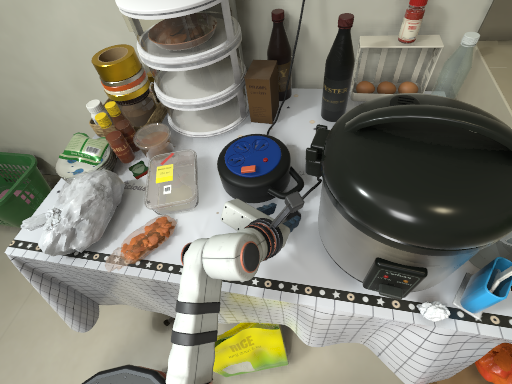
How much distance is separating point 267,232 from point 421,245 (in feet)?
0.697

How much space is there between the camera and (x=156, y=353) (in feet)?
3.797

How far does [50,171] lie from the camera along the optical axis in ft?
5.680

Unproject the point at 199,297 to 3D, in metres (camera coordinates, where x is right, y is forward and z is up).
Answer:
(-0.081, 0.402, -0.150)

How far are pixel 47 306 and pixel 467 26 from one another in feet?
6.240

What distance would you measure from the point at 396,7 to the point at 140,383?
1310mm

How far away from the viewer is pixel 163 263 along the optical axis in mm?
608

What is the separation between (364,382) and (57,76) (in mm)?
1658

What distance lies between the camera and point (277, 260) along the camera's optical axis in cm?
58.6

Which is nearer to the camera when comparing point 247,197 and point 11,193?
point 247,197

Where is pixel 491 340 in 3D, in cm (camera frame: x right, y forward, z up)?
(41.1, 49.2, -25.9)

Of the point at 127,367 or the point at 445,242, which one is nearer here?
the point at 445,242

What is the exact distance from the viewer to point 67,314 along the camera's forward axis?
0.844m

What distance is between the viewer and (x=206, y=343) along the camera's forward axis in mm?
401

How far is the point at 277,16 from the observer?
2.398 ft

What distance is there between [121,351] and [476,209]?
1343 millimetres

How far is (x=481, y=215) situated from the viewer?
0.324 meters

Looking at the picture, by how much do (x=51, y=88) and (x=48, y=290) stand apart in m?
0.862

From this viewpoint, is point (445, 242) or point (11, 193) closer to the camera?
point (445, 242)

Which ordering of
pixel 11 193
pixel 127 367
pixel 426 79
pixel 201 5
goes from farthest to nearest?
1. pixel 11 193
2. pixel 127 367
3. pixel 426 79
4. pixel 201 5

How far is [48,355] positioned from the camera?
1195 millimetres

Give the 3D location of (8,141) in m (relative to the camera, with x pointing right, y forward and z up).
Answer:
(-1.367, 1.558, 0.279)

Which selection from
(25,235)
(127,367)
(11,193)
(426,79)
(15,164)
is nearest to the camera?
(25,235)
